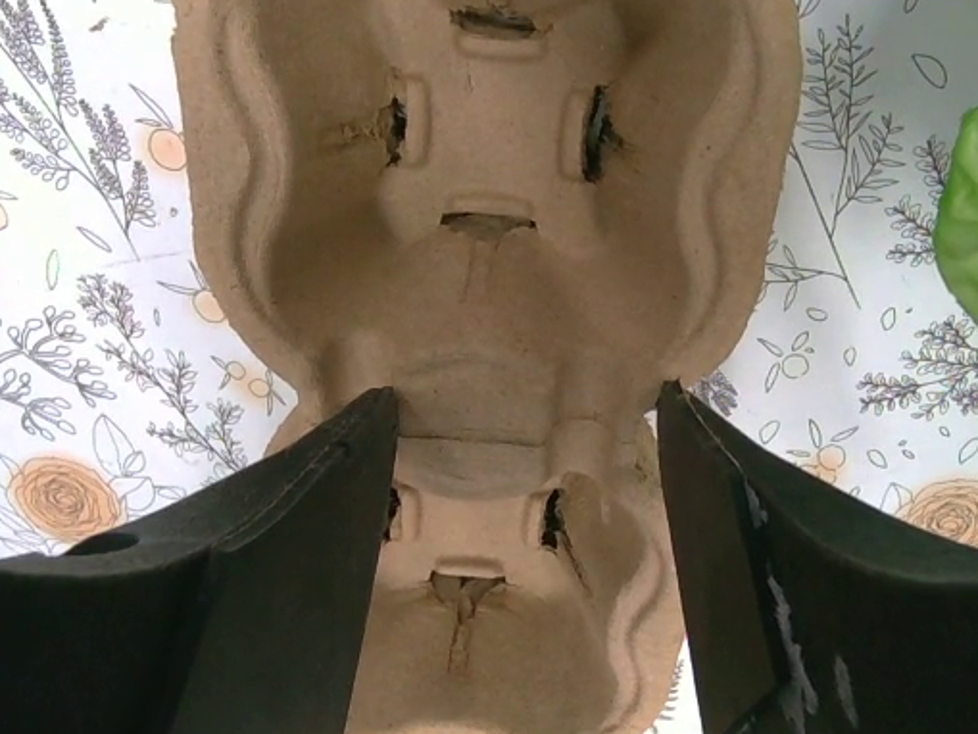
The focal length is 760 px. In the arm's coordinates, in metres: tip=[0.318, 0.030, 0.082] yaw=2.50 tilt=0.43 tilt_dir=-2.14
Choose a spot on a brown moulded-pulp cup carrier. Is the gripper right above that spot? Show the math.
Brown moulded-pulp cup carrier: at (490, 68)
Going straight down, the gripper lands at: (526, 400)
Gap right in the picture ≈ -0.009 m
Gap up in the picture ≈ 0.058 m
Picture right, in the arm's axes = (cos(yaw), sin(yaw)) = (cos(2.50), sin(2.50)) = (-0.801, 0.598)
Picture up, in the arm's axes = (-sin(yaw), cos(yaw)) = (-0.598, -0.801)
Move = gap right × picture right + gap up × picture up = -0.009 × (-0.801, 0.598) + 0.058 × (-0.598, -0.801) = (-0.027, -0.052) m
Goal = tip + move = (0.318, 0.030) + (-0.027, -0.052) = (0.291, -0.022) m
Distance to move = √((-0.027)² + (-0.052)²) = 0.059 m
Lined up (within 0.02 m)? 0.059 ≥ 0.02, so no
